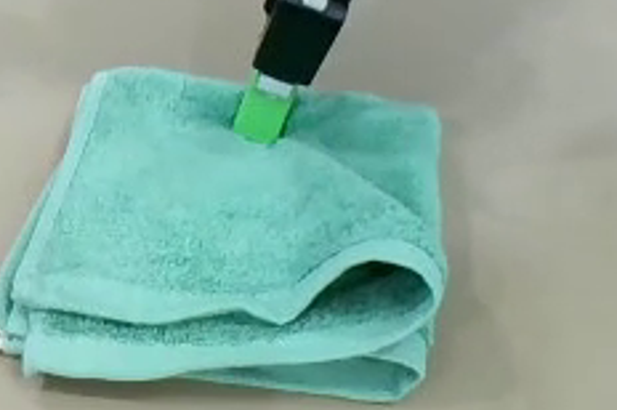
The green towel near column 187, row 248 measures 17.1 centimetres across.
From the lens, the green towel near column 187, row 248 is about 38.7 centimetres away.
